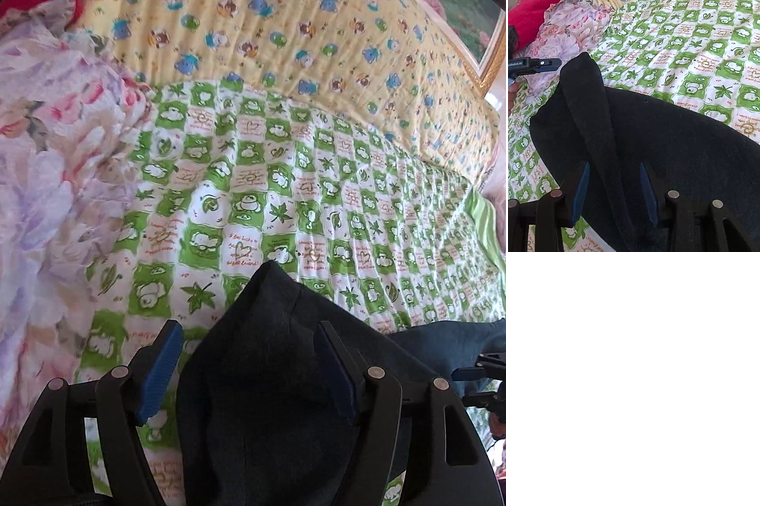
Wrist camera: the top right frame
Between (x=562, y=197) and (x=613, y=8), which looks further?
(x=613, y=8)

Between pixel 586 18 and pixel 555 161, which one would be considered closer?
pixel 555 161

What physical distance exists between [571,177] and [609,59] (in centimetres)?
30.2

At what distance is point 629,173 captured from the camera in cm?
14.5

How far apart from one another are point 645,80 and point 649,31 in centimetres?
16.4

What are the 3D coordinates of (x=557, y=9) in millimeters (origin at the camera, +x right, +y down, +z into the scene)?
(-263, -432, 390)

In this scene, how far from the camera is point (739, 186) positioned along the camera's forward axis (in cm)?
10.2

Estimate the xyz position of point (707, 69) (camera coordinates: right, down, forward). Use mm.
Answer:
(111, -82, 197)

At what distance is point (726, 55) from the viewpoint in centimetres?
19.3

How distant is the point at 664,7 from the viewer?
0.307 meters

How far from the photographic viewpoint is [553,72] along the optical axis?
0.406 metres

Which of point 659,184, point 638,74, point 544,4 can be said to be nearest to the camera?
point 659,184

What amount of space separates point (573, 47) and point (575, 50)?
0.036 feet

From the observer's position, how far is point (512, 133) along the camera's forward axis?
331 millimetres

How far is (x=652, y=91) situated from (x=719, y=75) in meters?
0.103

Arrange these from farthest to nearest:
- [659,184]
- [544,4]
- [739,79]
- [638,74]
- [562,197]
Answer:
[544,4] > [638,74] > [739,79] > [659,184] > [562,197]

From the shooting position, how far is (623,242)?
0.359 ft

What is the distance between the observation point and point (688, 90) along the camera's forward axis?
0.632ft

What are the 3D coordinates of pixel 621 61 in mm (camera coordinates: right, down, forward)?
(-24, -136, 303)

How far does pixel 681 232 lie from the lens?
5.2 cm

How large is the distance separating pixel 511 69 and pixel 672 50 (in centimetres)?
27.3

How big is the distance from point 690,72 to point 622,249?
233mm

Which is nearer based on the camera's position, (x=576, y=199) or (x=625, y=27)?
(x=576, y=199)
